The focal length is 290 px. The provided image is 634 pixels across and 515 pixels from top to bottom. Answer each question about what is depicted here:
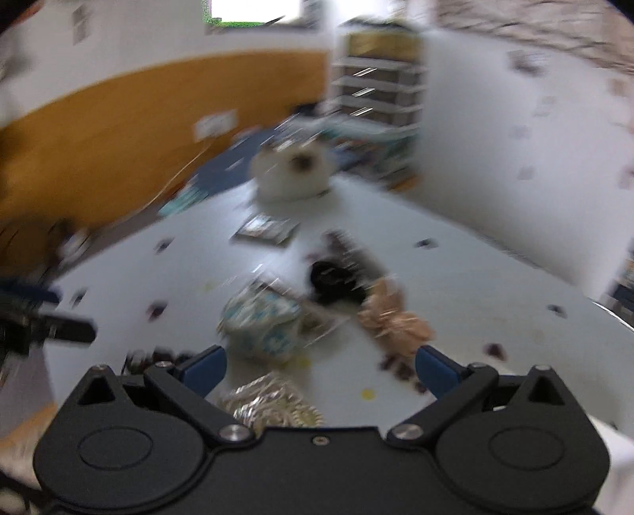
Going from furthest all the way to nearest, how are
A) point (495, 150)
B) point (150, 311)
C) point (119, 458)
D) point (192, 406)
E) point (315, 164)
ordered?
point (495, 150) → point (315, 164) → point (150, 311) → point (192, 406) → point (119, 458)

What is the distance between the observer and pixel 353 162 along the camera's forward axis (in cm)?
107.4

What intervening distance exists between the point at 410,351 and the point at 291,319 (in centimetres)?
13.5

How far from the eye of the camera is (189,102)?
0.927 m

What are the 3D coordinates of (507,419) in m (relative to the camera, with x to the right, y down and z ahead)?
(0.043, 0.034, 0.053)

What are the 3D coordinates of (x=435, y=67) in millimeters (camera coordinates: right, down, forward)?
(490, -910, 990)

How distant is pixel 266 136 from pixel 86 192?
2.453 feet

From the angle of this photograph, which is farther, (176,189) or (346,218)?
(176,189)

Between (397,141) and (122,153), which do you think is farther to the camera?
(397,141)

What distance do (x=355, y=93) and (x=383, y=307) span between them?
3.691ft

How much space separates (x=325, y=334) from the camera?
0.340 metres

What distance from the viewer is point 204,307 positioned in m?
0.368

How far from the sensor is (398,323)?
1.046ft

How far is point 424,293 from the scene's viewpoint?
399mm

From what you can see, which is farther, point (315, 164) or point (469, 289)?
point (315, 164)

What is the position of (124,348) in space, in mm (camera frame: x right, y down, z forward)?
(-257, 95, 306)

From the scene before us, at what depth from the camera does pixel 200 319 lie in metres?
0.351

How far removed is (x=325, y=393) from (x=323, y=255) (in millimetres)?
228

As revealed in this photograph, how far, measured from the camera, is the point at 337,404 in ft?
0.910

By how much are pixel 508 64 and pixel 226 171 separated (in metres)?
1.189

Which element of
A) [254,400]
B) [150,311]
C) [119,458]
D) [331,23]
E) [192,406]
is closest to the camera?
[119,458]

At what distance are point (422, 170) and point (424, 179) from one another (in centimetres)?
4.6

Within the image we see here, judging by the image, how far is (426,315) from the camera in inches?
14.54
